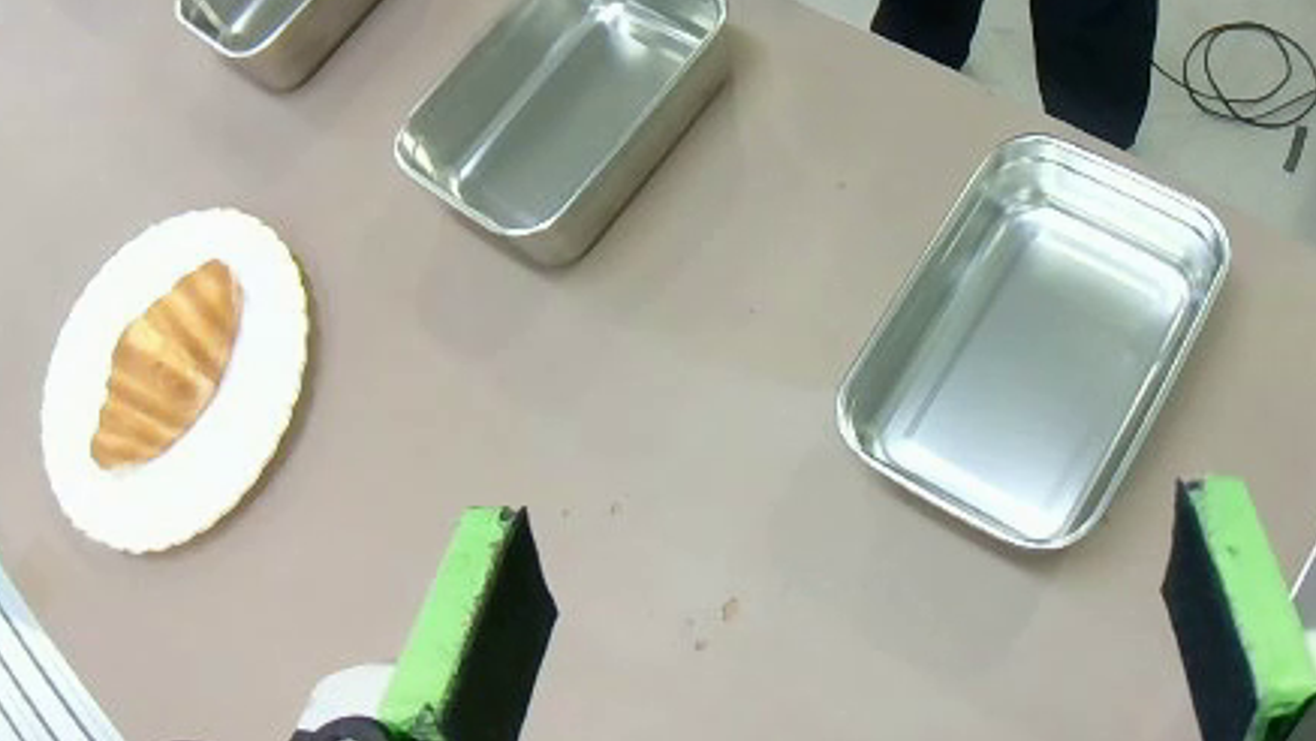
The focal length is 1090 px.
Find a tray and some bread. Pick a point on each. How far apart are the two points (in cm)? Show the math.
Tray: at (1034, 338), depth ≈ 53.2 cm
Bread: at (173, 356), depth ≈ 55.5 cm
Offset across the image ≈ 48.3 cm
Depth offset = 55.5 − 53.2 = 2.3 cm
Total distance = √(offset across the image² + depth offset²) = √(48.3² + 2.3²) = 48.4 cm
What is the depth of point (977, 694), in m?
0.464
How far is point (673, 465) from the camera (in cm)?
52.9
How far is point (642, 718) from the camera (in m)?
0.477
